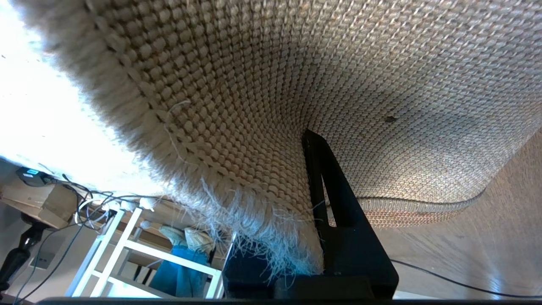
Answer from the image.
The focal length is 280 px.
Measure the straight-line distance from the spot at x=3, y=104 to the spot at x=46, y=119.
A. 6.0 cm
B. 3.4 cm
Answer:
A
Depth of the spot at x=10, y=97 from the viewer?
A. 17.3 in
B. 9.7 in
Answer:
A
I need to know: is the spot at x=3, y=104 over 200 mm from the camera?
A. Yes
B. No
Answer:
A
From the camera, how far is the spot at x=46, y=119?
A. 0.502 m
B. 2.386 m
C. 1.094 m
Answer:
A
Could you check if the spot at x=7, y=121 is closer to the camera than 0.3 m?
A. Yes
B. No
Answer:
B
